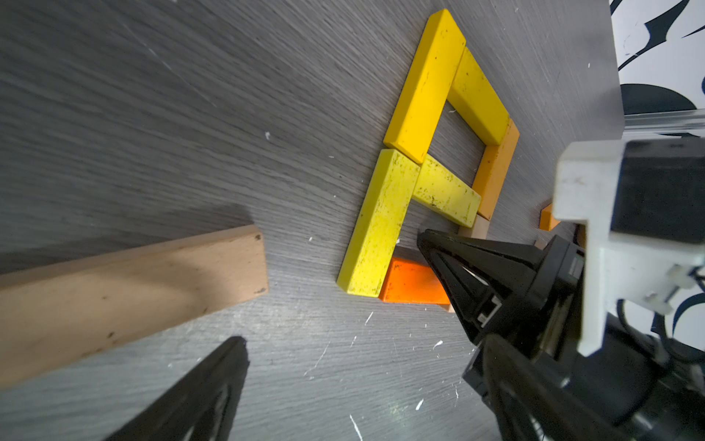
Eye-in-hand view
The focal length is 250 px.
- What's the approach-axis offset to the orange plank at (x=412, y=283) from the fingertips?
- Approx. 80 mm
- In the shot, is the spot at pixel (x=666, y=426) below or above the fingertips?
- Below
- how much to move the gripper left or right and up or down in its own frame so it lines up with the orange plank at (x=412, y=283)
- 41 mm right / 41 mm down
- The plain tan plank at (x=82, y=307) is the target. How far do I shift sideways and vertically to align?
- 93 mm left / 25 mm up
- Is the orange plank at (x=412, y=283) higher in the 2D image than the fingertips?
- Yes
